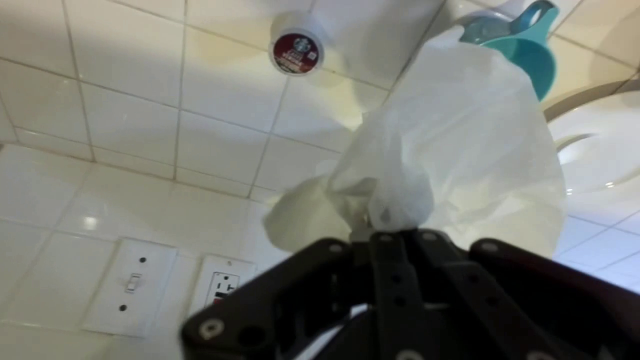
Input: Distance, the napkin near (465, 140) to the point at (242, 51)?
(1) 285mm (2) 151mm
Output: (1)
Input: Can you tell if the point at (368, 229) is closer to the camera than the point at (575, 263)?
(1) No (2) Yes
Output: (2)
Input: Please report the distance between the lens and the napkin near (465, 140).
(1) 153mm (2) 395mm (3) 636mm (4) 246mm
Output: (1)
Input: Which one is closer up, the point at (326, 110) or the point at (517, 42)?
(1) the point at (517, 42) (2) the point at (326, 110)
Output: (1)
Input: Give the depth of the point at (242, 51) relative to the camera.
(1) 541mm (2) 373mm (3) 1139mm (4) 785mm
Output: (2)
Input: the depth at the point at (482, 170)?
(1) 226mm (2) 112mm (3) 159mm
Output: (3)
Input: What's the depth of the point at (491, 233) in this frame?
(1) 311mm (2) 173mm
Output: (2)
